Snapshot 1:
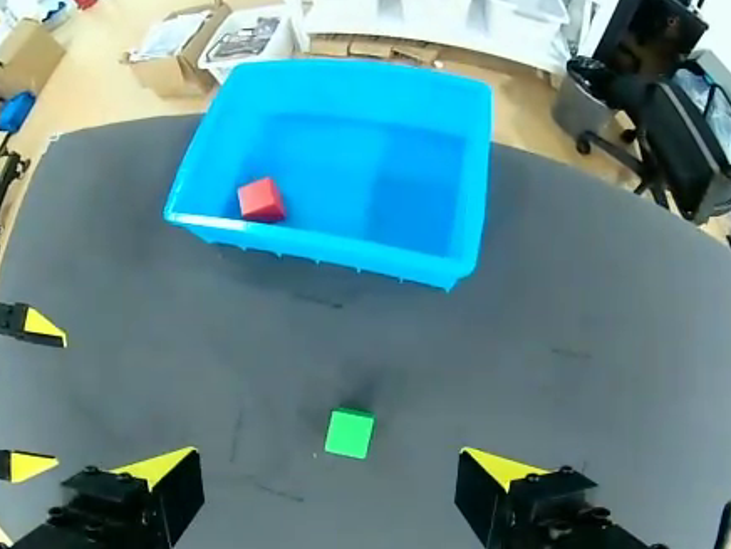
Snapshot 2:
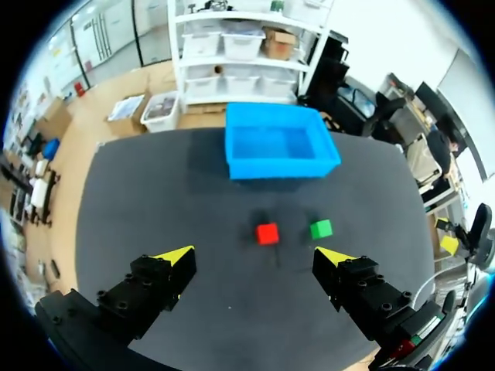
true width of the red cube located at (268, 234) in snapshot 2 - 3.6 cm
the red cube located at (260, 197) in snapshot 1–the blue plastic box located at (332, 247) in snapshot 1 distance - 9.7 cm
